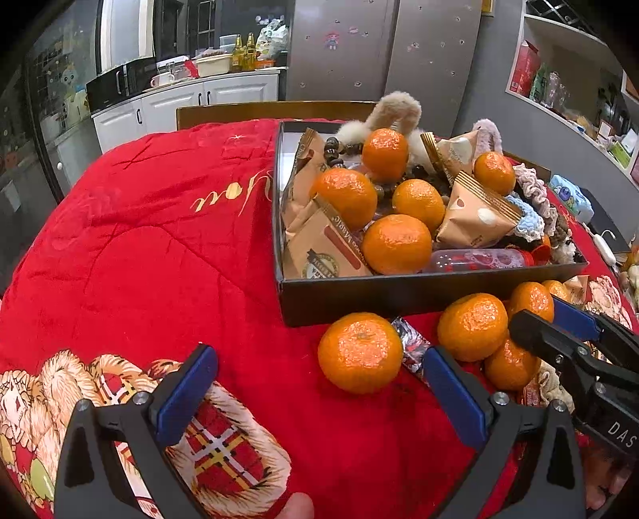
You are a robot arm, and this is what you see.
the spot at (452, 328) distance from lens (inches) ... 4.2
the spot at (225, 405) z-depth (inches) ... 3.6
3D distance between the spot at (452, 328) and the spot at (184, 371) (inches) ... 4.8
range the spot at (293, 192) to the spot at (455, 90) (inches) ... 52.4
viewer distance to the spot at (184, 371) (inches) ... 3.1
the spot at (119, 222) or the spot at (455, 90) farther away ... spot at (455, 90)
